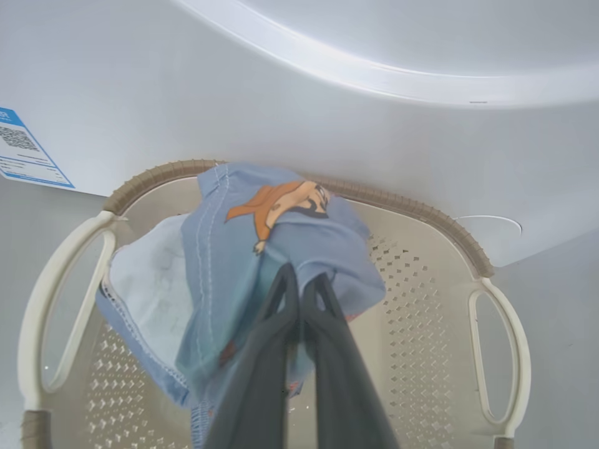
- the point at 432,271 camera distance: 11 in
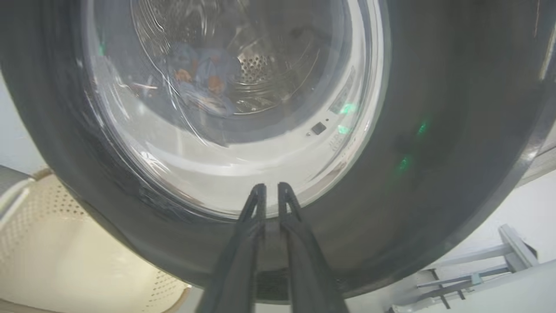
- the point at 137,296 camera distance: 13 in
